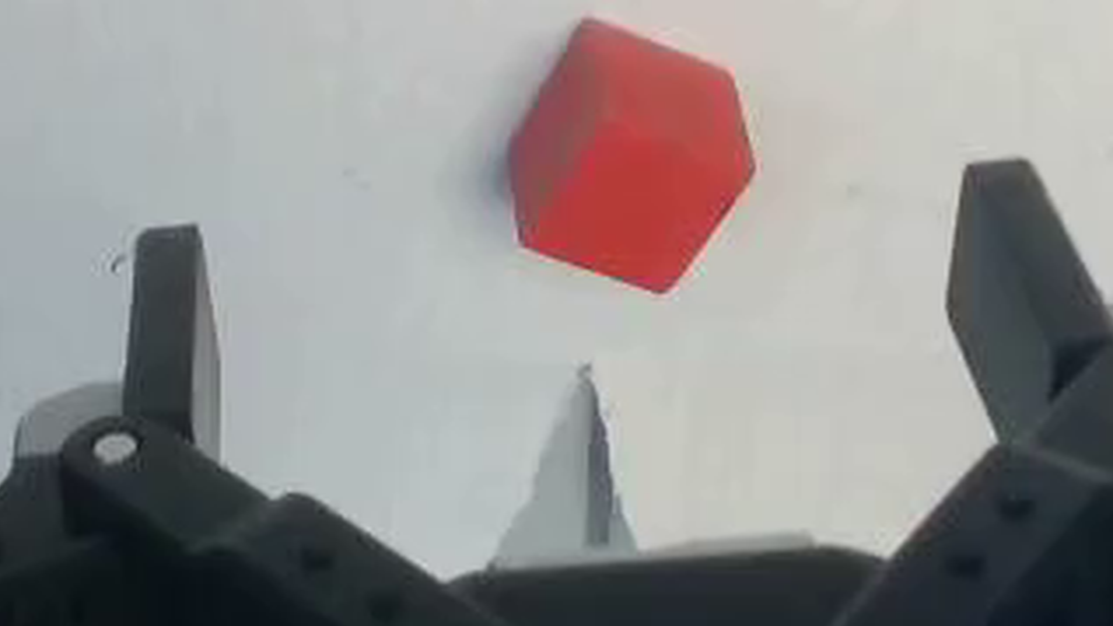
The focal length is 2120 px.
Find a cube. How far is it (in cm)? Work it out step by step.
Position in the image: (635, 159)
Edge pixels: (588, 266), (672, 51)
Apparent size = sqrt((672 - 588)**2 + (266 - 51)**2) = 231 px
Physical size ~ 6.5 cm
Depth = focal length * physical size / apparent size = 2120 * 6.5 / 231 = 59.7 cm
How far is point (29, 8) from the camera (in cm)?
60.3
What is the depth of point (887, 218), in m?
0.656
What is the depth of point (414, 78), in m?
0.620
